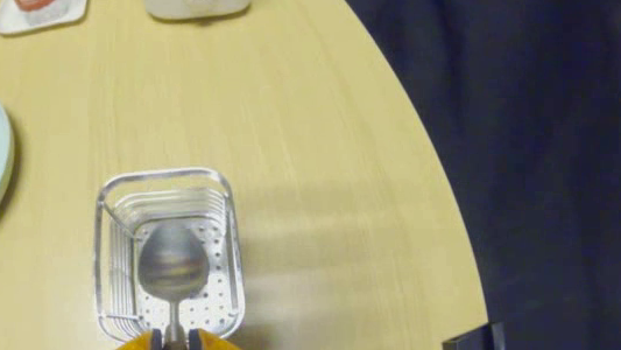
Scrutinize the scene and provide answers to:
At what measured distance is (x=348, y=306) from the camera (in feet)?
0.910

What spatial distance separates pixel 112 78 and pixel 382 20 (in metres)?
0.851

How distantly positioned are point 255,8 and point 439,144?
745 mm

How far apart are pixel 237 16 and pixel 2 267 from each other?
408 mm

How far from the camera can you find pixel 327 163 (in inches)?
13.36

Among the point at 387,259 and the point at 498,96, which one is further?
the point at 498,96

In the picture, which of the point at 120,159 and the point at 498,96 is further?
the point at 498,96

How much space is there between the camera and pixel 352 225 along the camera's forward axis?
31.2 centimetres

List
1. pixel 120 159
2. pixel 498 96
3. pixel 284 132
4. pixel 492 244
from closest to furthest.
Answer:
pixel 120 159 < pixel 284 132 < pixel 498 96 < pixel 492 244

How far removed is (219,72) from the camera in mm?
371

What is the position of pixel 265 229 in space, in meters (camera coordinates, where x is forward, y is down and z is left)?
(0.294, 0.049, 0.035)

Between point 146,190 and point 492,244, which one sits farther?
point 492,244

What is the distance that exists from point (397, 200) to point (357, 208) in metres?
0.042

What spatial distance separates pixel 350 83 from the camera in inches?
15.76

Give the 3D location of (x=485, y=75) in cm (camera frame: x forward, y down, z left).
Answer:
(78.5, -25.2, -43.5)

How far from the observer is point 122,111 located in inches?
12.73

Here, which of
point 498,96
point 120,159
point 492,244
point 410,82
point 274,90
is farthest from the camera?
point 410,82

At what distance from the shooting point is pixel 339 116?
37.2 centimetres

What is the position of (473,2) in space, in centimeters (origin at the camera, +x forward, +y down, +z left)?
(68.6, -41.0, -40.1)

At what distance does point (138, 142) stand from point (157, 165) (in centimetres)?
3.4

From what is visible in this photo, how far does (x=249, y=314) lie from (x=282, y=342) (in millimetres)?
35

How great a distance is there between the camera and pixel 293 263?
285mm

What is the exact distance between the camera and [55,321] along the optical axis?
0.714 ft
